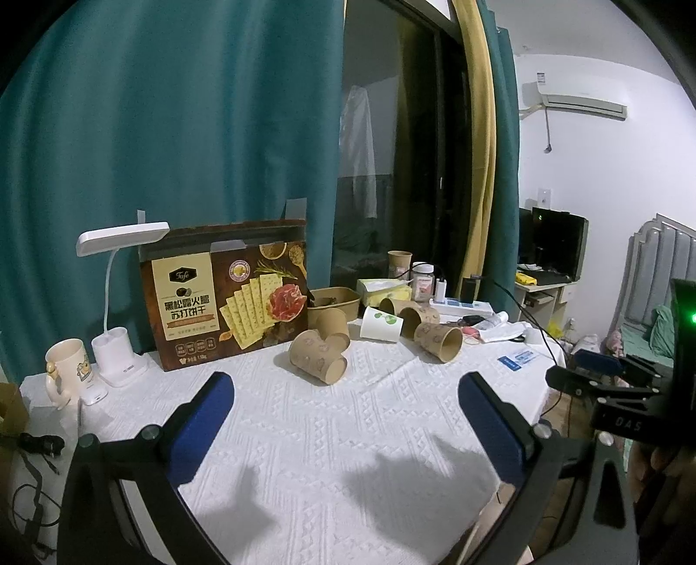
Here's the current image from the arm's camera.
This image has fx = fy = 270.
Question: how far away is the spot at (367, 286) from the camera in this shot
In mm, please.
Answer: 686 millimetres from the camera.

Question: Where along the depth axis is the spot at (331, 194), counting from the camera, in mm?
Answer: That's 630 millimetres.

Question: Please tell me the depth of the spot at (416, 414) as seen from the camera. In mm, please.
Answer: The depth is 379 millimetres.

Question: Tell me the distance between the camera and the spot at (457, 167). In mm, please.
Answer: The spot at (457, 167) sits about 1141 millimetres away.

Question: which of the spot at (347, 229) and the spot at (330, 373) does the camera see from farther away
Answer: the spot at (347, 229)

Question: What is the direct line distance between the spot at (416, 414) and the spot at (347, 229), in mm?
Answer: About 1326 millimetres.

